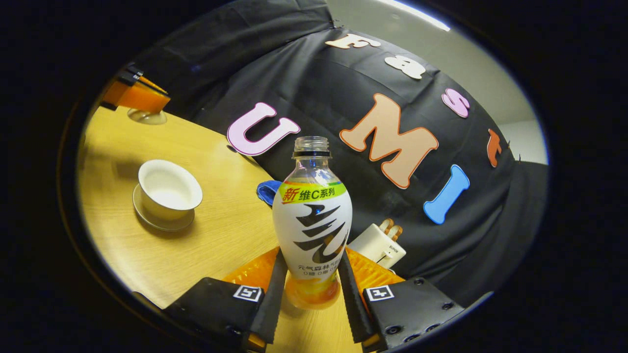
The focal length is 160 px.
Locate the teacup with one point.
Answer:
[170, 193]

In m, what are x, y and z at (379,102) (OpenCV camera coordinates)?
(0.314, -0.432, 0.634)

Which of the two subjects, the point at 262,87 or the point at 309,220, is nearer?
the point at 309,220

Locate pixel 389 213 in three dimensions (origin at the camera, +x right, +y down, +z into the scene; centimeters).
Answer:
(32.4, 16.3, 62.0)

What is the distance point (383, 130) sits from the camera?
631mm

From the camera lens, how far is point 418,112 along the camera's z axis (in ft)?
1.923

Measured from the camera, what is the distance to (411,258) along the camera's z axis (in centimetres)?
56.1

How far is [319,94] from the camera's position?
2.250ft

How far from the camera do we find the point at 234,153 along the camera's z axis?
66.1 cm

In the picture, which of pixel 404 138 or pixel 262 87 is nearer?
pixel 404 138

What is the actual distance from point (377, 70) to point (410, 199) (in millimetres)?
789

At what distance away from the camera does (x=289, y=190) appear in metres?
0.098

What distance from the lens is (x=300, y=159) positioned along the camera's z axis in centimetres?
10.6

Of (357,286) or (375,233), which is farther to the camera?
(375,233)

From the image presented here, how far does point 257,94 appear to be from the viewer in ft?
2.482

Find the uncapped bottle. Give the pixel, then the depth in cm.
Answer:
[312,215], 9.1 cm

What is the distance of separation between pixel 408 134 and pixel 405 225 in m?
0.464

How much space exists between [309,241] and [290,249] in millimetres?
19

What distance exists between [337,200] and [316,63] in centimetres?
99.8
